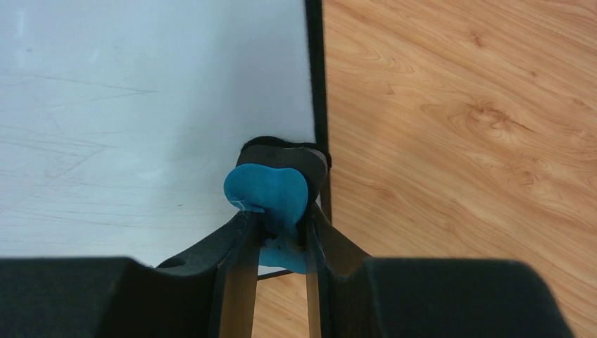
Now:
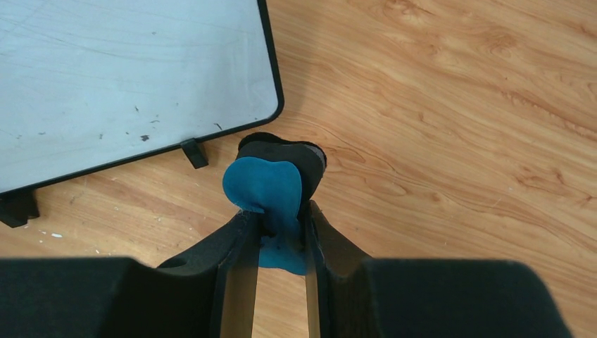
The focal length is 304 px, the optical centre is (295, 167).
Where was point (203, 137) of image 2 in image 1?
hidden
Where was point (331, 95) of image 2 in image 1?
[390, 230]
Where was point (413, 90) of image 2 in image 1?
[498, 231]
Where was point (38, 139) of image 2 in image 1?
hidden
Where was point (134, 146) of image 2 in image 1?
hidden
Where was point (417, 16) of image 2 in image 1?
[510, 132]
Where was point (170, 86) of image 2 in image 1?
hidden
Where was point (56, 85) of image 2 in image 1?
hidden
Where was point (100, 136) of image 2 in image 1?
hidden
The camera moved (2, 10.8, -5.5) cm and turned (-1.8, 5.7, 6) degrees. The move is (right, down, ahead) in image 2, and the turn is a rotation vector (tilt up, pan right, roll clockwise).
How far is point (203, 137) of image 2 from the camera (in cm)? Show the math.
Same point in image 1: hidden, so can't triangulate
Estimated depth ≈ 25.7 cm
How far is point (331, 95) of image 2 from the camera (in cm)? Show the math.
Same point in image 1: (390, 230)
Lens distortion: small
With the camera's turn undone = (390, 230) rotated by (1.8, -5.7, -6) degrees = (363, 210)
Shift in y = 210 − 95 = 115 px
Pixels from centre = 210 − 167 = 43 px
Depth = (focal length × move down − pixels from centre × move ahead) / shift = (304 × 10.8 − 43 × (-5.5)) / 115 = (3283.2 − (-236.5)) / 115 = 3519.7 / 115 = 30.6 cm
